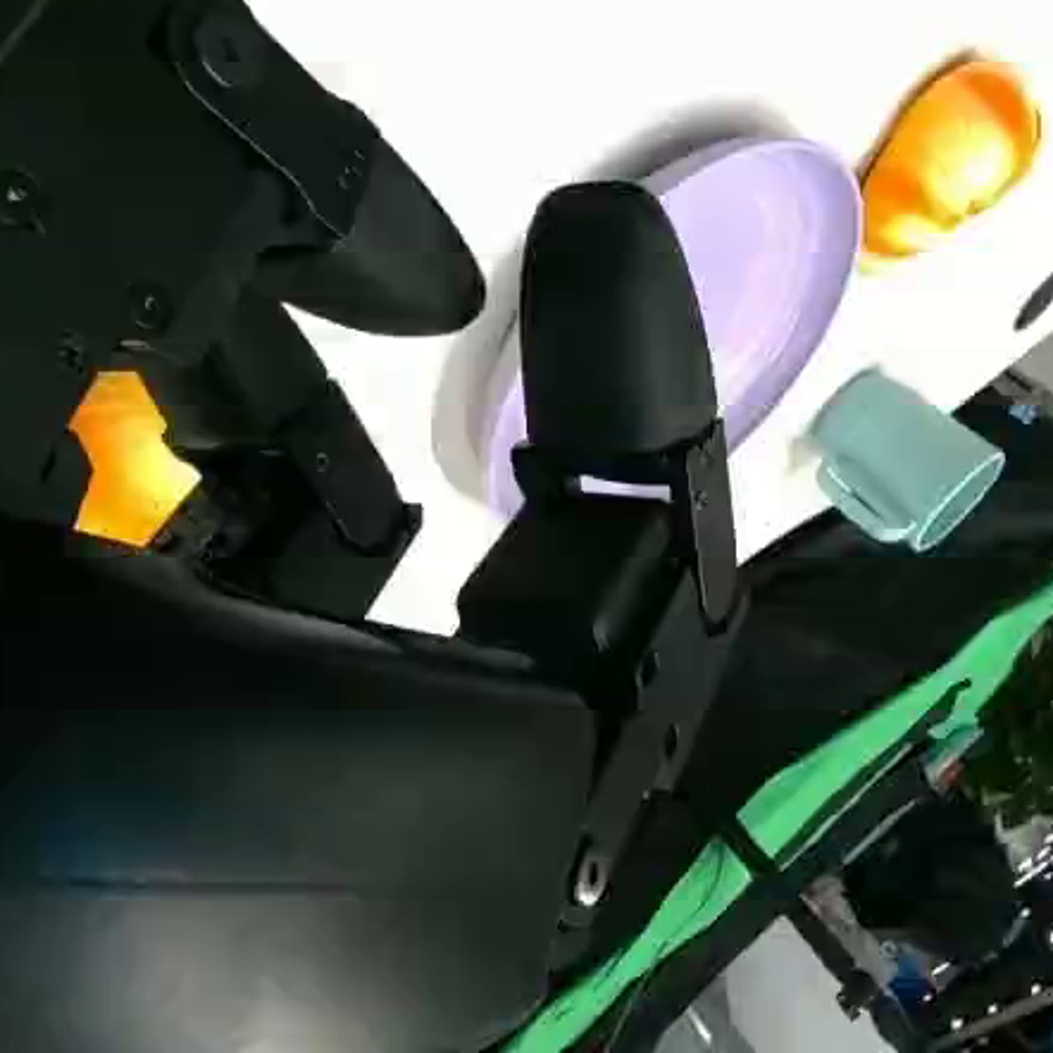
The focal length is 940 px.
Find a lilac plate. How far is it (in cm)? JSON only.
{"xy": [746, 277], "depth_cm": 39.5}
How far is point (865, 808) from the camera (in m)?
1.354
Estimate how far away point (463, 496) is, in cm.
36.8
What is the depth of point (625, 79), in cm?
28.4
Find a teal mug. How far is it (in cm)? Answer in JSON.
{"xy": [904, 465], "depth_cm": 54.7}
